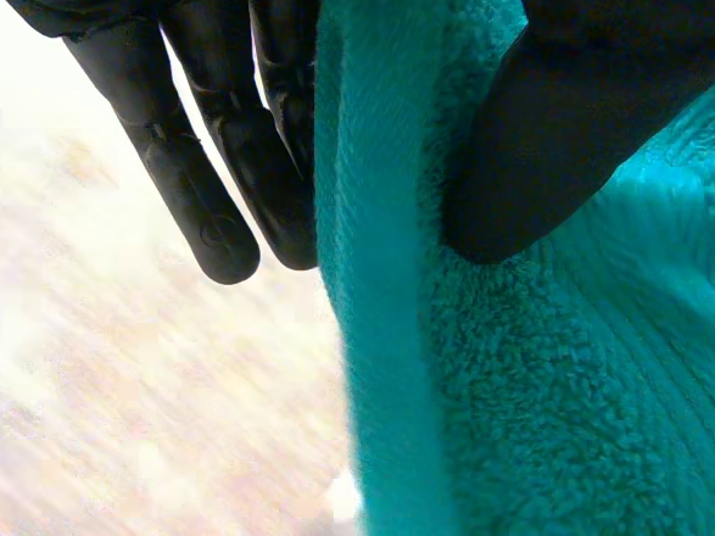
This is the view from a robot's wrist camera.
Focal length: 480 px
The camera sees the spot at pixel (46,495) at a depth of 0.423 m.
The spot at pixel (72,336) is at a depth of 0.436 m.
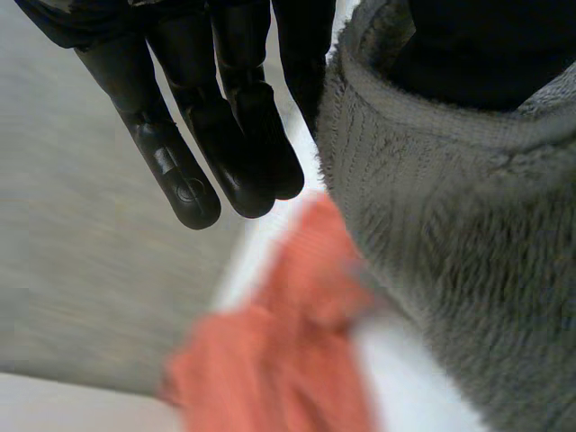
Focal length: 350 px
The camera sees the spot at pixel (221,228) at a depth of 0.636 m.
The spot at pixel (432,397) is at a depth of 0.218 m.
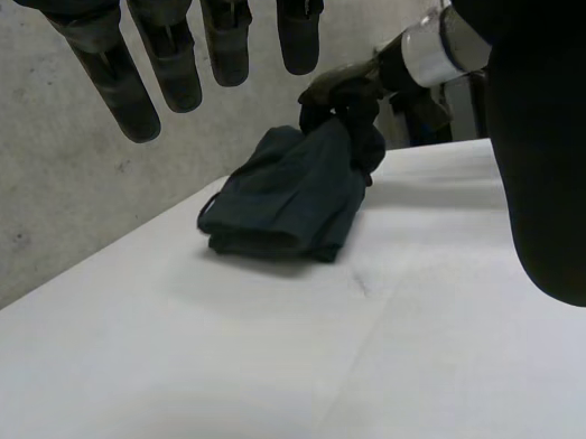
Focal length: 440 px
The camera sees the spot at pixel (67,69) at a depth of 0.710 m.
The spot at pixel (260,96) is at a depth of 1.106 m.
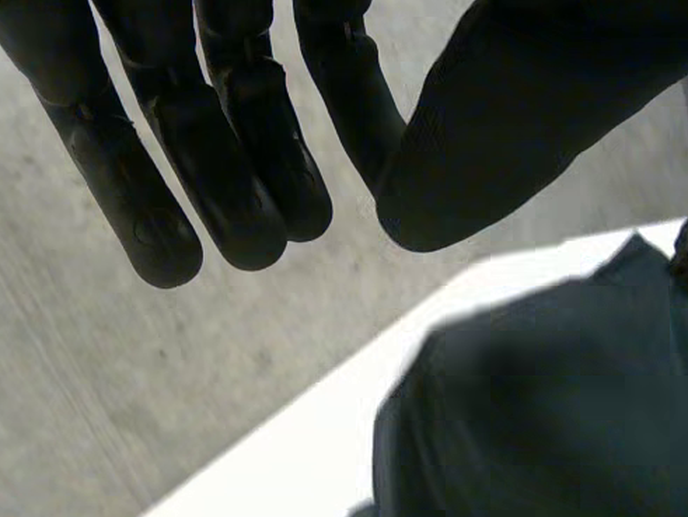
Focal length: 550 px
The camera sees the spot at pixel (524,215) at a depth of 1.077 m.
The spot at pixel (273,355) is at a depth of 0.751 m.
